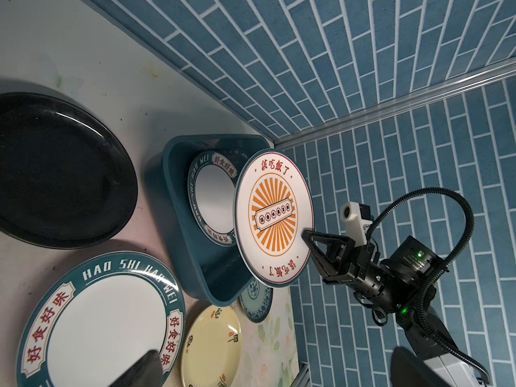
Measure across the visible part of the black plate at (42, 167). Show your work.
True size ≈ 14.1 cm
Edge pixels: (10, 235), (75, 106)
Size in the image = √((75 − 10)² + (235 − 106)²) = 144 px
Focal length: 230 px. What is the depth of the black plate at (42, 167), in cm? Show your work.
Distance = focal length × true size / size in the image = 230 × 14.1 / 144 = 22.5 cm
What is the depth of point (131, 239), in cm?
31.7
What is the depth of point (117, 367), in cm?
27.6
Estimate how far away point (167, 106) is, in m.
0.399
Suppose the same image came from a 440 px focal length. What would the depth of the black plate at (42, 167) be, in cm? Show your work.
Distance = focal length × true size / size in the image = 440 × 14.1 / 144 = 43.1 cm
